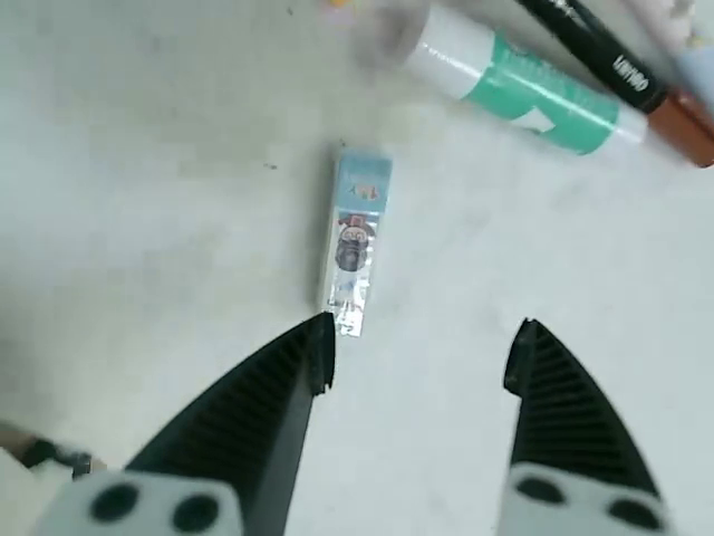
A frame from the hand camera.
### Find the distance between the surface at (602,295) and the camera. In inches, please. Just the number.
8

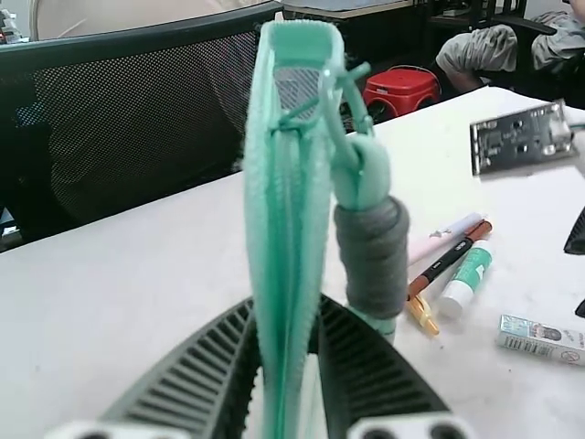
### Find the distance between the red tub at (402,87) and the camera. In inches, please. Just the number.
72

